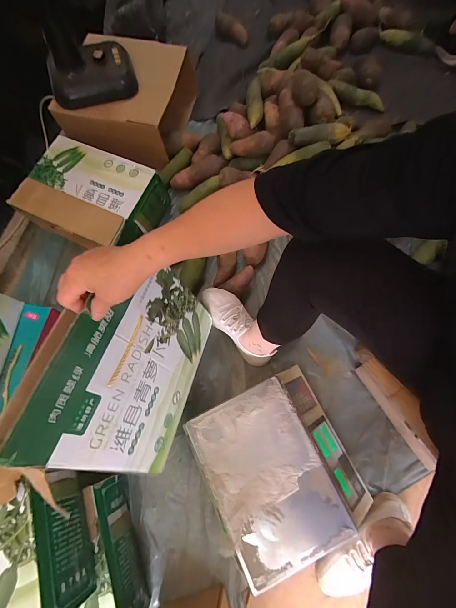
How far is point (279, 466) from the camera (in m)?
0.587
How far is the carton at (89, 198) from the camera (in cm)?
85.7
